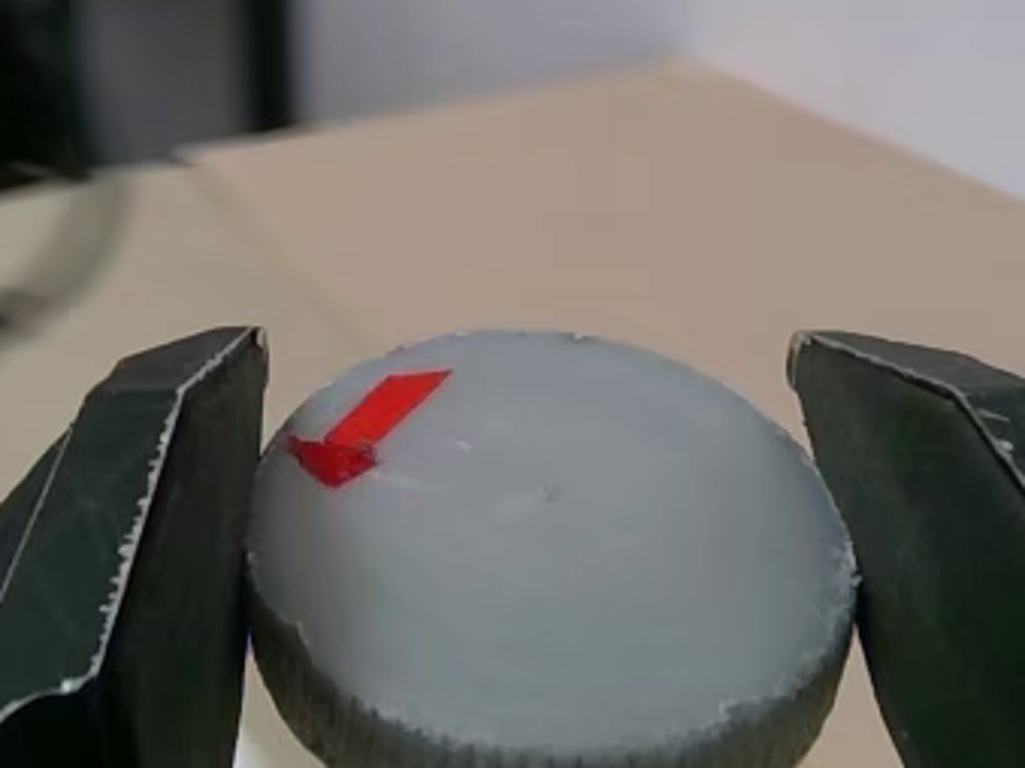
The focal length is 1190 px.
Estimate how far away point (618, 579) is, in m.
0.085
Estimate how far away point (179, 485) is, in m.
0.073
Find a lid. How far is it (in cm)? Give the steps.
Pixel: (548, 576)
Opposite edges: (250, 579), (854, 605)
Size in the image = sqrt((854 - 250)^2 + (605 - 579)^2) = 605 px
Real size ≈ 4.3 cm
Depth = focal length * real size / size in the image = 1190 * 4.3 / 605 = 8.5 cm
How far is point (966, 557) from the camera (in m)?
0.074
